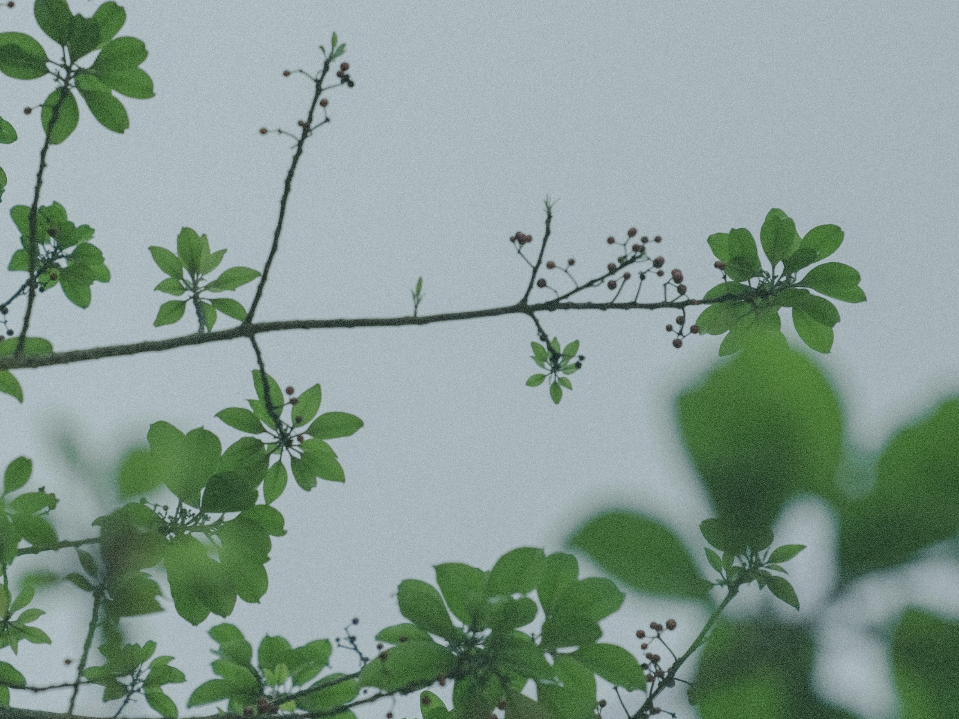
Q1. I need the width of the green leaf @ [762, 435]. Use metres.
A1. 0.058 m

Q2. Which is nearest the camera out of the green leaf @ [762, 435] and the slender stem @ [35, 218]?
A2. the green leaf

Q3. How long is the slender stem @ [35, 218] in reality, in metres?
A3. 0.239 m

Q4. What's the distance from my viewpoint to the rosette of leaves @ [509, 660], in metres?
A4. 0.899 m

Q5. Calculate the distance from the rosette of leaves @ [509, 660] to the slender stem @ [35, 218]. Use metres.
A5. 0.541 m

